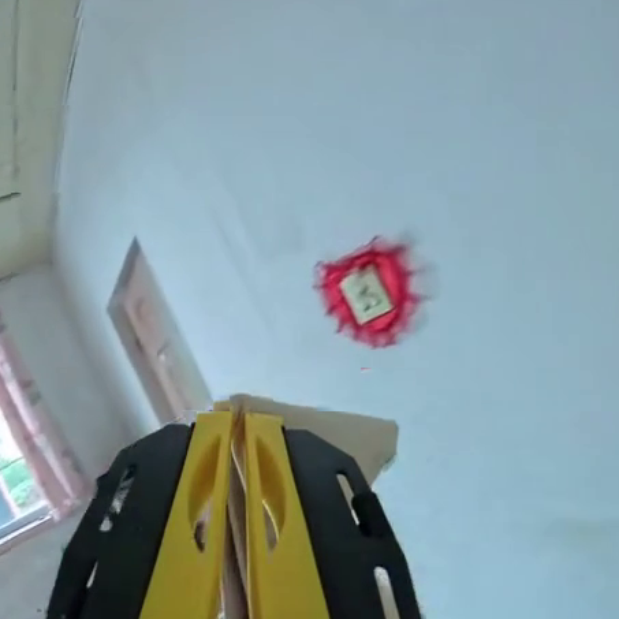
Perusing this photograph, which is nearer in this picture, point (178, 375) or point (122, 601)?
point (122, 601)

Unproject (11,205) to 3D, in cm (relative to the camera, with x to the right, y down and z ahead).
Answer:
(-209.5, -92.4, 228.7)

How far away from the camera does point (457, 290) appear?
83.4 centimetres

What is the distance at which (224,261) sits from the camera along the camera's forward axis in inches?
55.00

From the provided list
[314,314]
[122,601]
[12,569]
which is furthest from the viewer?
[12,569]

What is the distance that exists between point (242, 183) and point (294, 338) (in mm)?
520

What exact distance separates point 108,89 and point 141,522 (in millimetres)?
2095

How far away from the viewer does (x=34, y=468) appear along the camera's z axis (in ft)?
8.023

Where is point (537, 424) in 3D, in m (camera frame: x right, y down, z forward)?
(0.514, 0.214, 0.756)

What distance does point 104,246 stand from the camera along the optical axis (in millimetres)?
2197

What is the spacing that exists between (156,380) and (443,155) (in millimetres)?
2142

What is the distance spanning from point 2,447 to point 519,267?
148.61 inches

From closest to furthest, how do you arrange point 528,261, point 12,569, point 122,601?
1. point 122,601
2. point 528,261
3. point 12,569

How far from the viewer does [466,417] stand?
88.2cm

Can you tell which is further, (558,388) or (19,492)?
(19,492)

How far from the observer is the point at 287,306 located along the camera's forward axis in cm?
122.8

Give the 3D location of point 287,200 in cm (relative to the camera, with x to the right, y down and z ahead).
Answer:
(-5.5, -31.5, 111.1)

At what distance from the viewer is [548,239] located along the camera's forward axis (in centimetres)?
67.1

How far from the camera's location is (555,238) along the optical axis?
2.168 ft

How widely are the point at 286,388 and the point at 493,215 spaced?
0.892m

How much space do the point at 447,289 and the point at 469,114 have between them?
36.9 cm

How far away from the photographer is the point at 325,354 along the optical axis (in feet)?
3.825

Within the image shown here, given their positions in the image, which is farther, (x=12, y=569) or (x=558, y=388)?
(x=12, y=569)
